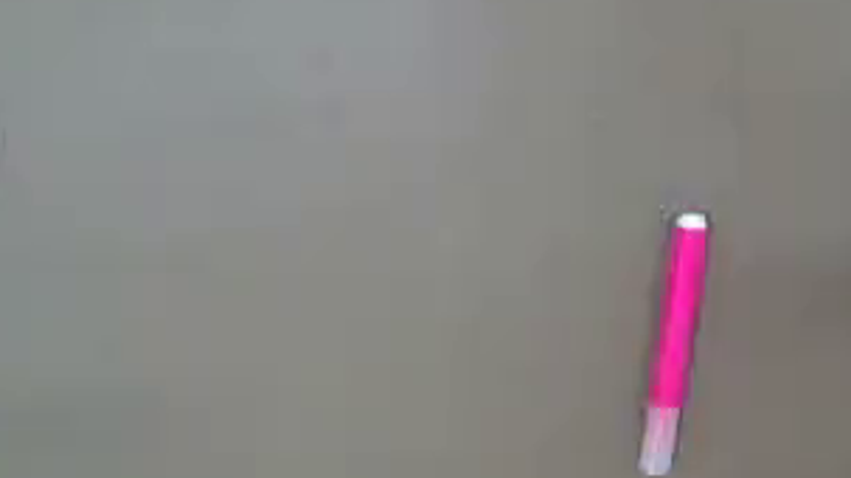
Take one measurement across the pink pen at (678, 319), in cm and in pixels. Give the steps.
Physical size ≈ 13.3 cm
Edges: (656, 472), (694, 211)
Apparent size = √((694 - 656)² + (472 - 211)²) = 264 px
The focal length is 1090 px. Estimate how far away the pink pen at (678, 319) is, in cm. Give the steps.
Depth = focal length · physical size / apparent size = 1090 · 13.3 / 264 = 54.9 cm
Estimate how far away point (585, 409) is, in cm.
55.2
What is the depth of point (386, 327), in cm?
55.4
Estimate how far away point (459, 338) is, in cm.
55.2
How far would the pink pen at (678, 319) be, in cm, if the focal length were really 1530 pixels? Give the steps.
Depth = focal length · physical size / apparent size = 1530 · 13.3 / 264 = 77.1 cm
